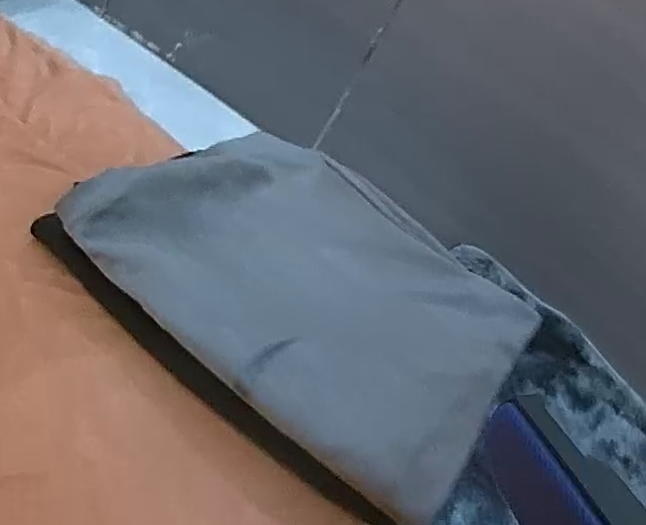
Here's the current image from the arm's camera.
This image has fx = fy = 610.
Looking through the camera, pixel (36,334) is about 0.4 m away.
From the lens, pixel (320,354) is about 0.4 m away.
Measured from the camera, the closer of pixel (455,150) and pixel (310,222) is pixel (310,222).
From the lens, pixel (79,54) is about 1.3 m away.
The straight-line distance between pixel (36,334) and pixel (455,150) is 1.0 m.
Pixel (304,87) lies at roughly 1.3 m from the camera.
